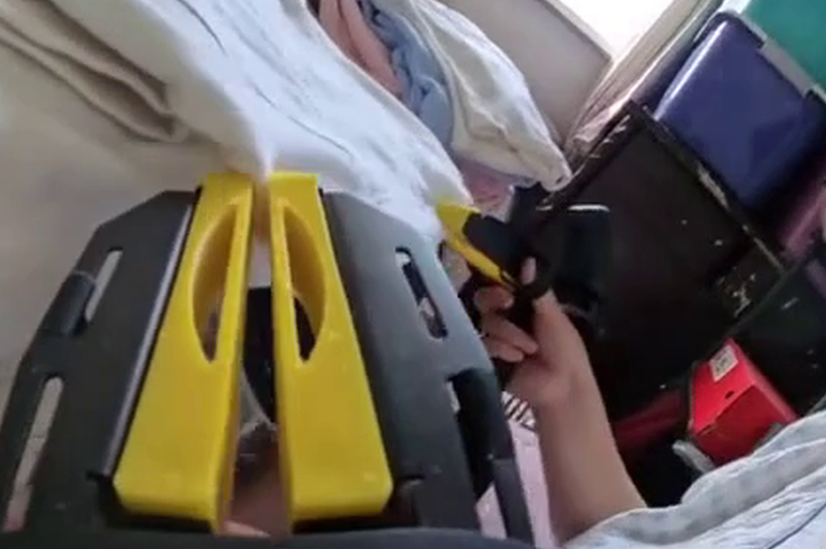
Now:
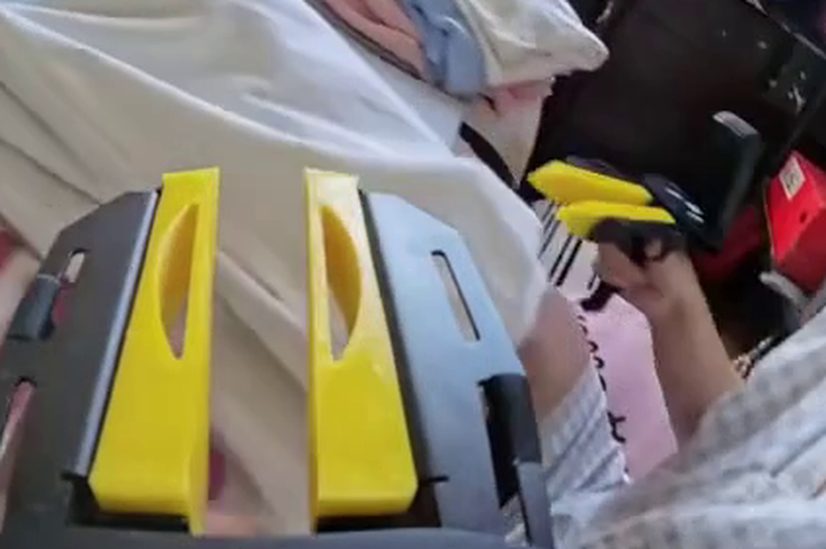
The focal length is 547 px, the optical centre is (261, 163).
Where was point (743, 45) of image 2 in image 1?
[699, 238]
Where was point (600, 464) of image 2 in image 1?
out of view
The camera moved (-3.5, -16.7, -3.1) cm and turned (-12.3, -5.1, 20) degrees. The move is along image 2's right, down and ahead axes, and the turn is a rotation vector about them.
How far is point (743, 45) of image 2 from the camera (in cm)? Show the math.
Same point in image 1: (699, 238)
Lens distortion: too large to triangulate
Depth: about 108.1 cm
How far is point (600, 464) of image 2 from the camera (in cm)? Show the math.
Same point in image 1: out of view, so can't triangulate
Depth: about 59.9 cm
